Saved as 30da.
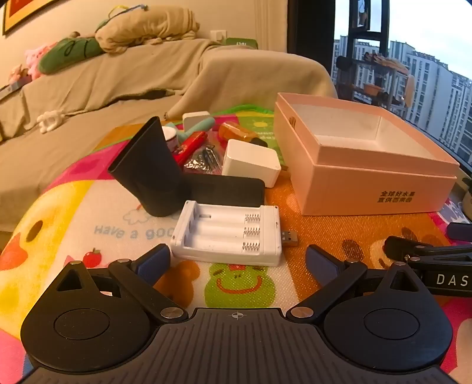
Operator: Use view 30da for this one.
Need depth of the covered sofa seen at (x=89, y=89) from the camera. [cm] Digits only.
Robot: 78.7
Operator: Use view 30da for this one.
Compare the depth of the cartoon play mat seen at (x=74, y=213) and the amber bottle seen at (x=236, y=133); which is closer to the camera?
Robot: cartoon play mat
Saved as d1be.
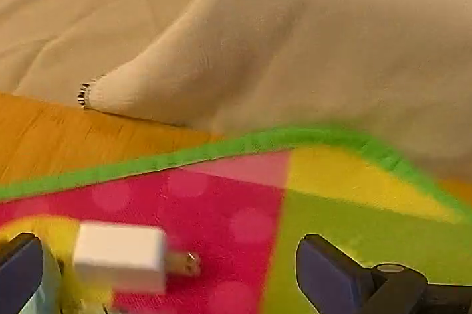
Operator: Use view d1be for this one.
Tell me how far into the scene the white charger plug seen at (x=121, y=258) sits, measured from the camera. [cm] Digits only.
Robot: 21.3
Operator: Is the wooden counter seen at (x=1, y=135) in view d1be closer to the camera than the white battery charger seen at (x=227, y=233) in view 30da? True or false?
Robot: false
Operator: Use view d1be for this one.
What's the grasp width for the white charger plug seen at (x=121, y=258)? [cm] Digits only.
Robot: 3.2
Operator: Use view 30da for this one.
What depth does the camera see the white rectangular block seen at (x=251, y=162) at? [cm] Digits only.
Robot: 20.2
